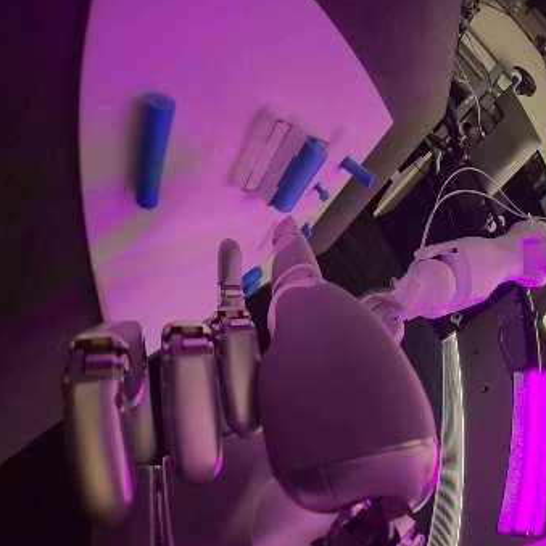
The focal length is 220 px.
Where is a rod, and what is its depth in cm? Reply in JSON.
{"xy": [153, 150], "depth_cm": 8.1}
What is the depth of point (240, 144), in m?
0.137
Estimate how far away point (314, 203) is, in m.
0.324
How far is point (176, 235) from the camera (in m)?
0.164
